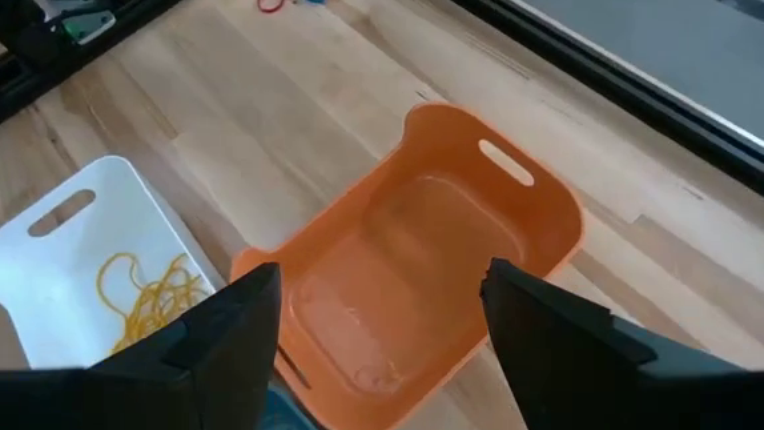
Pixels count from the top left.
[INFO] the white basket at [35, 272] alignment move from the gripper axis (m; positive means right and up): -0.269, -0.120
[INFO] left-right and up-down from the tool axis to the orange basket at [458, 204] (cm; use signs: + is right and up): 8.0, -6.8
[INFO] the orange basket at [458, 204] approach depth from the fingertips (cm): 23.8
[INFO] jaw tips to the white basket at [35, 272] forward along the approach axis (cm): 21.5
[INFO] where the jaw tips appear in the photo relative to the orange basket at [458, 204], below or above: below
